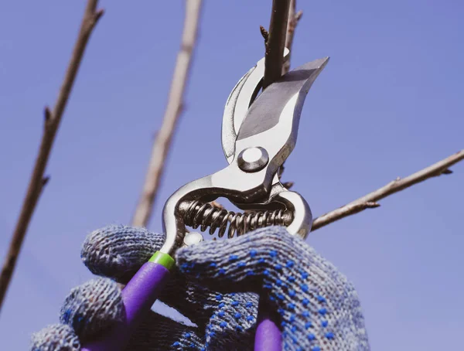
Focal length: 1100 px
Operator: Please report the distance between the lens and the curved blade located at (241, 105). Use centimeters. Return JSON.
Robot: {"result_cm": 55.2}
Operator: Please report the distance between the lens and pixel (262, 269). Use centimeters. Return JSON.
Robot: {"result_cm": 43.5}
Operator: Please report the distance between the lens and the metal spring located at (232, 219). Use centimeters. Return JSON.
Robot: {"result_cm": 47.6}
Operator: Please report the distance between the lens and pixel (259, 267). Use centimeters. Return JSON.
Robot: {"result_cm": 43.4}
Operator: Please report the distance between the lens and the shear pivot bolt located at (253, 159). Use centimeters. Return JSON.
Robot: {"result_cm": 50.2}
